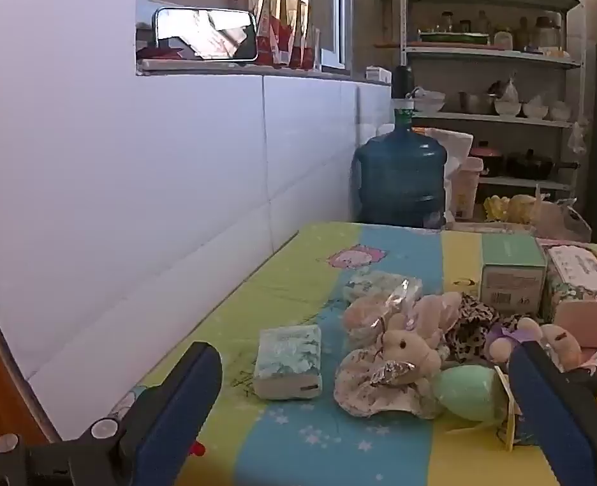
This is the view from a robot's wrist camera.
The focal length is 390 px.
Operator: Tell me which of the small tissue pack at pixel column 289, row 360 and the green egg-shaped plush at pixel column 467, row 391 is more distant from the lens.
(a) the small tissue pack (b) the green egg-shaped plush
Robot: a
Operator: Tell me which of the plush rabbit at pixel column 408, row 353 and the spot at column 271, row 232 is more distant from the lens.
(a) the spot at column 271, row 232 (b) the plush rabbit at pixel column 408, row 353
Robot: a
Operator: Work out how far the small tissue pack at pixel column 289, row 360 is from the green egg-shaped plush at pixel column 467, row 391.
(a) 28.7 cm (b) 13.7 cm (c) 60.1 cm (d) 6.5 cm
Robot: b
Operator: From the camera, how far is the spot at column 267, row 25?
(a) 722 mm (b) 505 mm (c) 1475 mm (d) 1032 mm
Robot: b
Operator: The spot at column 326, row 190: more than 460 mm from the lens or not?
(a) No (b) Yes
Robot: b
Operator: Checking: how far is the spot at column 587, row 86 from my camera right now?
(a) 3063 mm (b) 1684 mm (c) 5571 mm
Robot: b
